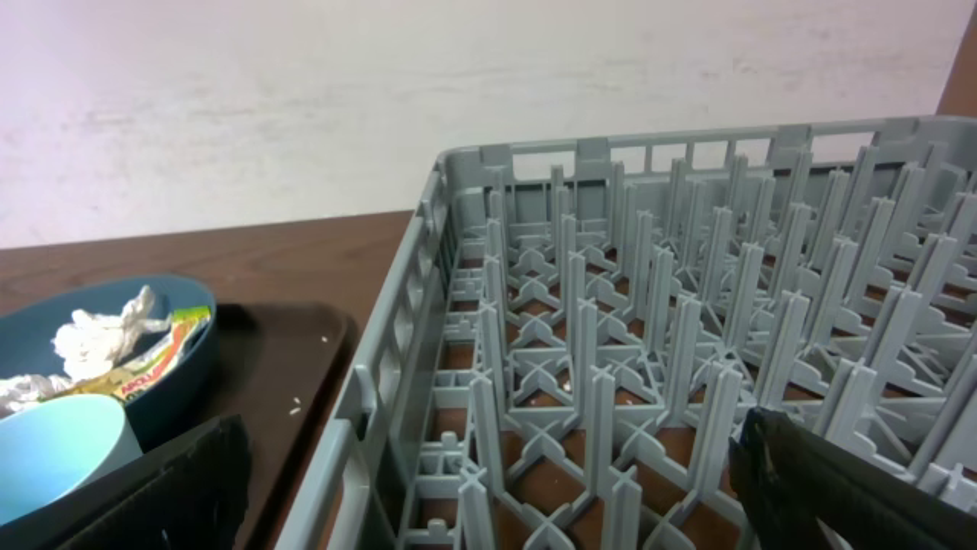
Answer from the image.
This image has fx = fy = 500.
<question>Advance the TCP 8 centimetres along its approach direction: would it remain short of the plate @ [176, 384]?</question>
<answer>yes</answer>
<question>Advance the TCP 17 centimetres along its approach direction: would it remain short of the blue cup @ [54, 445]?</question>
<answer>no</answer>
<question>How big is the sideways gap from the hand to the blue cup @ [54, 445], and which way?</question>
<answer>20.7 centimetres left</answer>
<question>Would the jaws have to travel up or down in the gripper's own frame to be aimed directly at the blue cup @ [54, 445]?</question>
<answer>down</answer>
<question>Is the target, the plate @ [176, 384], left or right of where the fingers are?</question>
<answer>left</answer>
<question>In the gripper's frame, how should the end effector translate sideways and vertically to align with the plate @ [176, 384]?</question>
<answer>19.6 centimetres left, 12.3 centimetres down</answer>
